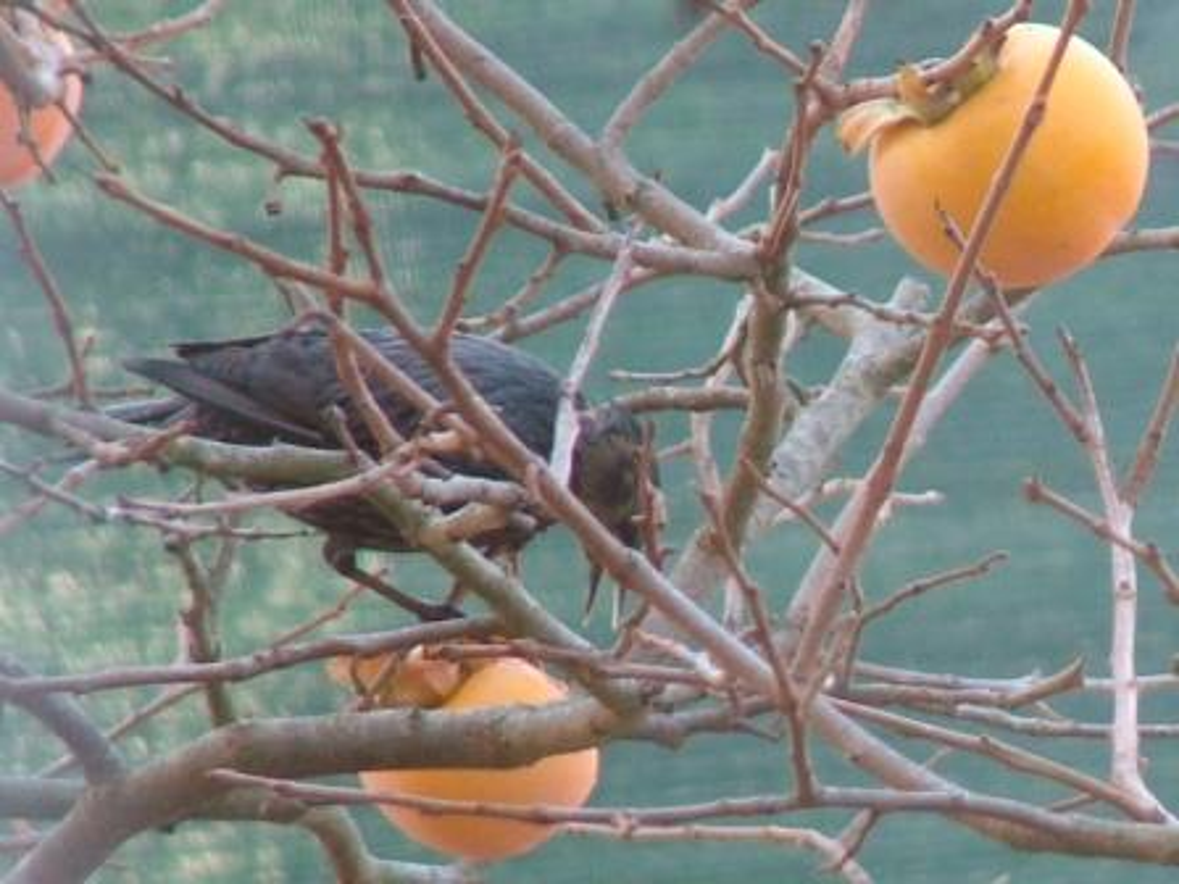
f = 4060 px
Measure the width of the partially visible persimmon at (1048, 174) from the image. Approx. 6.6 centimetres.
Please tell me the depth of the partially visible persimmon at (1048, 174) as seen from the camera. Approx. 96.2 centimetres.
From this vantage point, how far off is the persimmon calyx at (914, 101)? Approx. 96.7 centimetres.
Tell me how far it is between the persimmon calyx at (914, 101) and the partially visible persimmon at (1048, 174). Approx. 3.6 centimetres.
